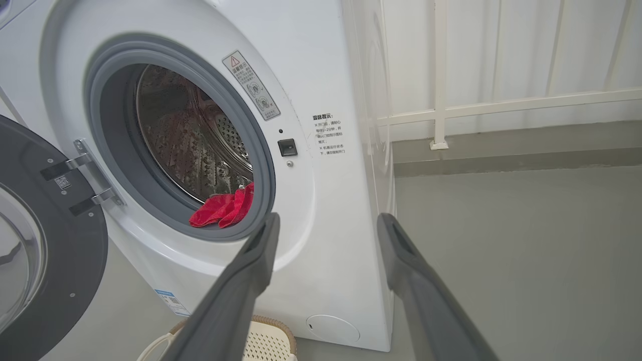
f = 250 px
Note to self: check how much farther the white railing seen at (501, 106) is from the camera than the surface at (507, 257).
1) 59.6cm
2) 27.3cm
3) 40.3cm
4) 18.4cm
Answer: 2
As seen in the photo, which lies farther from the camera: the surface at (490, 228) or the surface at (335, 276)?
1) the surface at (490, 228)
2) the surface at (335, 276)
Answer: 1
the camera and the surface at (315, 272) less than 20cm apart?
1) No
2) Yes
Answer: 1
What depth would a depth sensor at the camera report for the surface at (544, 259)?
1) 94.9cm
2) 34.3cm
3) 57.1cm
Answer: 3
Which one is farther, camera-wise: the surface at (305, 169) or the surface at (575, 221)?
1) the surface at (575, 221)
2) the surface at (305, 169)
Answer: 1
